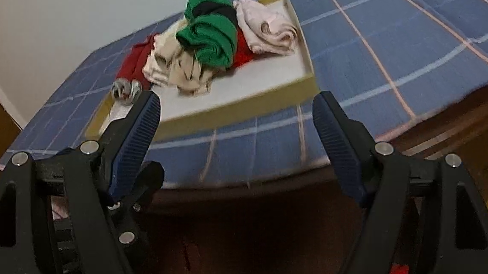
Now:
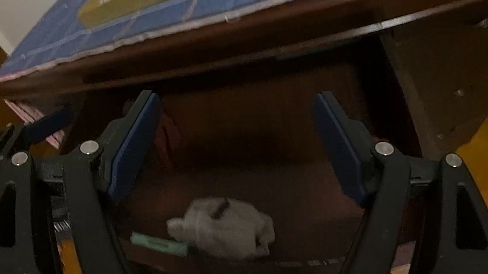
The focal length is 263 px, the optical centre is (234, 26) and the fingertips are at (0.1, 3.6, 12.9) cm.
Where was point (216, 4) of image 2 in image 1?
[236, 161]
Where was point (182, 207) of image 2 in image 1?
out of view
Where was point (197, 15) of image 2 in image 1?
[216, 172]
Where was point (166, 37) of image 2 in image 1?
[185, 191]
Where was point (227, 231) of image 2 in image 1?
out of view
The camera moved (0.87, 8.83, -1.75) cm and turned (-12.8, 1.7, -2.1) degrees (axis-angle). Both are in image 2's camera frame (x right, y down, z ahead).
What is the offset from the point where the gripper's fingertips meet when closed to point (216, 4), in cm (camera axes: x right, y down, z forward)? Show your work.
Match in image 1: (236, 161)
Lens distortion: too large to triangulate
Estimated depth ≈ 24.2 cm
Right of the camera = (x − centre x) × depth ÷ focal length = (216 − 234) × 24.2 ÷ 263 = -1.7 cm
Down from the camera = (y − centre y) × depth ÷ focal length = (4 − 26) × 24.2 ÷ 263 = -2.0 cm
From the fingertips = (right, down, depth) − fingertips = (-1.7, -2.0, 24.2) − (0.1, 3.6, 12.9) = (-1.8, -5.6, 11.3) cm
Between the fingers? no
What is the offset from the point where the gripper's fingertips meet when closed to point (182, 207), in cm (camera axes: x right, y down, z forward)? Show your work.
Match in image 1: out of view, so can't triangulate
Estimated depth ≈ 24.4 cm
Right of the camera ≈ -5.9 cm
Down from the camera ≈ 20.6 cm
From the fingertips = (right, down, depth) − fingertips = (-5.9, 20.6, 24.4) − (0.1, 3.6, 12.9) = (-6.0, 17.0, 11.5) cm
Between the fingers? no
